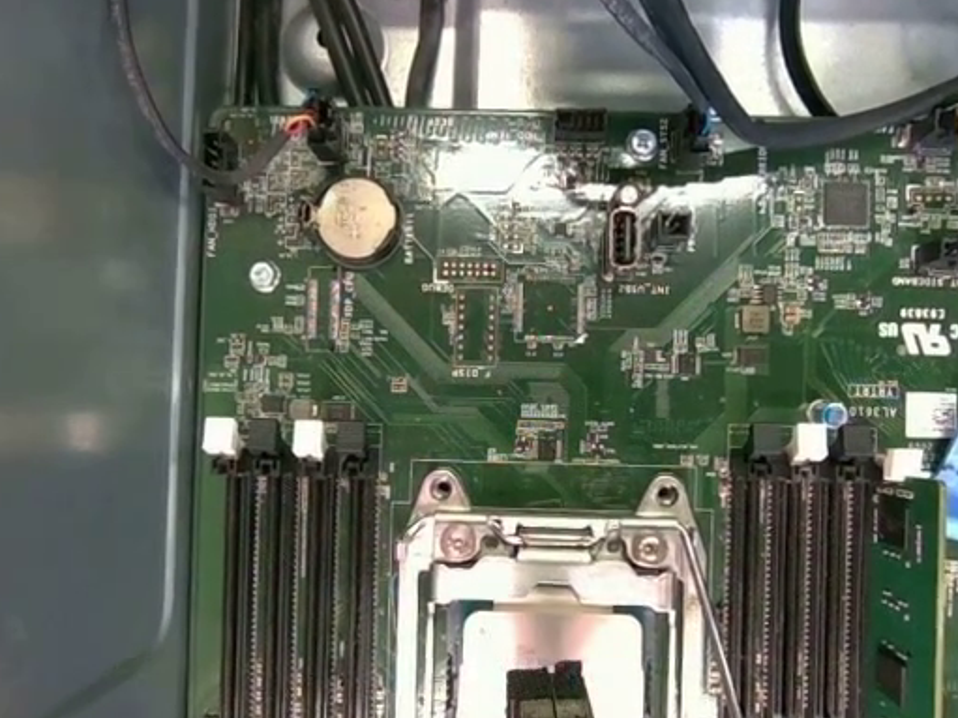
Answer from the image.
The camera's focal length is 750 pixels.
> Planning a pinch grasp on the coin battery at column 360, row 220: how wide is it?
0.8 inches.
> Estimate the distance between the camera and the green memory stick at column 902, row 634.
6.4 inches.
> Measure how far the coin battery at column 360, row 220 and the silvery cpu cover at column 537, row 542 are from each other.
3.5 inches.
